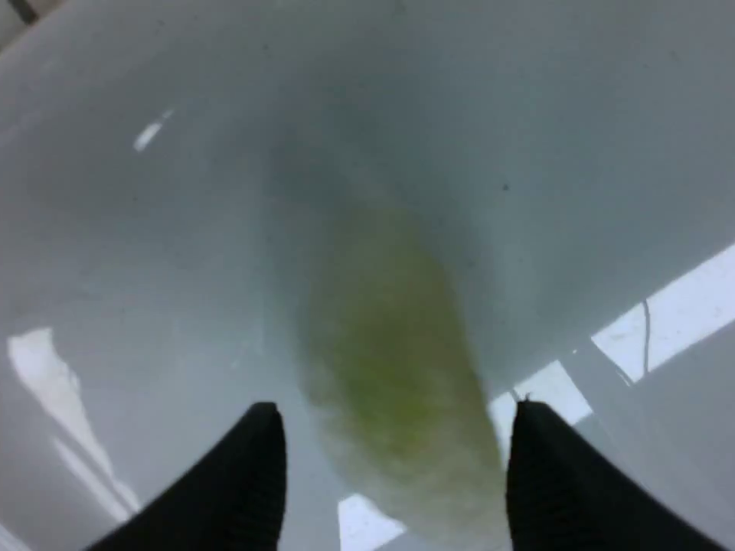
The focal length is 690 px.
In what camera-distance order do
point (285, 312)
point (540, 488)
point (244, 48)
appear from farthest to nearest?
point (285, 312)
point (244, 48)
point (540, 488)

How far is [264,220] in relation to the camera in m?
0.132

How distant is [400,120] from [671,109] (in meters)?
0.055

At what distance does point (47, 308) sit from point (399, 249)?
6.6 centimetres

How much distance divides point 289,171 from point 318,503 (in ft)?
0.250

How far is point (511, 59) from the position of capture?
0.129 m

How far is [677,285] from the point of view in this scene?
0.496 feet

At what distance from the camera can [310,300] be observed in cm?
13.9

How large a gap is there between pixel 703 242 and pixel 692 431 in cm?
4.9

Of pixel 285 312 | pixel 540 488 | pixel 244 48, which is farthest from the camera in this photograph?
pixel 285 312

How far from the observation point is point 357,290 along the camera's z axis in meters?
0.140

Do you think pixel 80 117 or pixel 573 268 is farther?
pixel 573 268

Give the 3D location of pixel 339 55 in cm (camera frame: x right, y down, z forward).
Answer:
(-0.5, -3.9, 12.3)

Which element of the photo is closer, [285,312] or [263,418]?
[263,418]

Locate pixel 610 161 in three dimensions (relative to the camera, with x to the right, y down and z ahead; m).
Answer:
(0.049, -0.023, 0.139)

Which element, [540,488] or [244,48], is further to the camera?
[244,48]

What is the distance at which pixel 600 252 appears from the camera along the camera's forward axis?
146mm

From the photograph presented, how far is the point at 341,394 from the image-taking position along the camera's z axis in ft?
0.479

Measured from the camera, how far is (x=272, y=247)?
134 millimetres

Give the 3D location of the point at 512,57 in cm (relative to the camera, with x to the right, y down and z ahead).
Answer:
(2.7, -4.1, 12.8)

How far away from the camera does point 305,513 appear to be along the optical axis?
157 mm

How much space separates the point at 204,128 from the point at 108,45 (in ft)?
0.070

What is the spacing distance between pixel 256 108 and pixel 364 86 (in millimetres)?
20
